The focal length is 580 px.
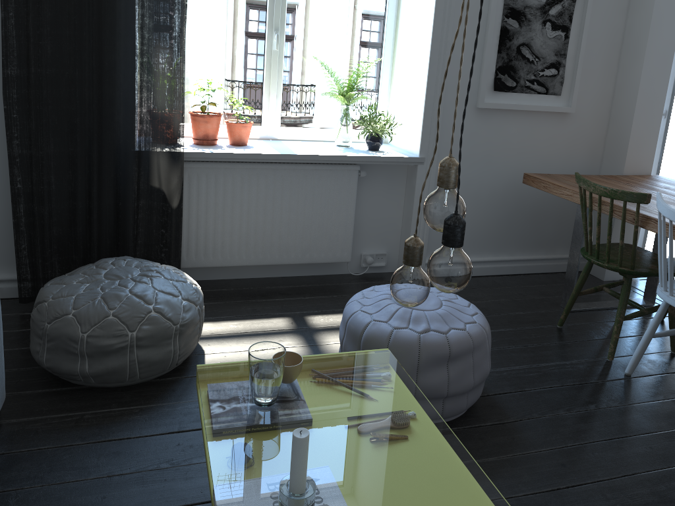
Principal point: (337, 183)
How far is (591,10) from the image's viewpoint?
356cm

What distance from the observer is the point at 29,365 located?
2334 mm

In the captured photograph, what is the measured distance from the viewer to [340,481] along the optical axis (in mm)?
9687

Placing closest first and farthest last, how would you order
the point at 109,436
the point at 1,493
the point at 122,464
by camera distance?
1. the point at 1,493
2. the point at 122,464
3. the point at 109,436

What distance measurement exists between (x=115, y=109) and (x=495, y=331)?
218 cm

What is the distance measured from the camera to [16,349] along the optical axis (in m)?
2.44

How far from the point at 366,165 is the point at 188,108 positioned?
1115 mm

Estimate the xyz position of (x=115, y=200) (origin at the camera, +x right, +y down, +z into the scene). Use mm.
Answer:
(-1097, 83, 2862)

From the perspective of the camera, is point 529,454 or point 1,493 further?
point 529,454

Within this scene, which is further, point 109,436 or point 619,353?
point 619,353

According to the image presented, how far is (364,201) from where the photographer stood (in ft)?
11.5

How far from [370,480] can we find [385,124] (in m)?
7.98

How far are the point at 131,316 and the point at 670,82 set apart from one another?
352 centimetres

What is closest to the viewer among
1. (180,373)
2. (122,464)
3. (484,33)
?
(122,464)

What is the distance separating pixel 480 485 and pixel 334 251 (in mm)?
6799

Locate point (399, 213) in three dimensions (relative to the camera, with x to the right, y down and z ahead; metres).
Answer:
(0.38, 0.19, 3.60)

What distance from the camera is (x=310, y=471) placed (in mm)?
9903

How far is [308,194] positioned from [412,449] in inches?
293

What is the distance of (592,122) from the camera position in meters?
3.75

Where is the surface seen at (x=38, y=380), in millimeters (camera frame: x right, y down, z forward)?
(-1153, 759, 2238)

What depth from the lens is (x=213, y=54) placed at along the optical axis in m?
3.42

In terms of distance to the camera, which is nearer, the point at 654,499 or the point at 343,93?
the point at 654,499

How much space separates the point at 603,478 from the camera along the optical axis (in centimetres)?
193
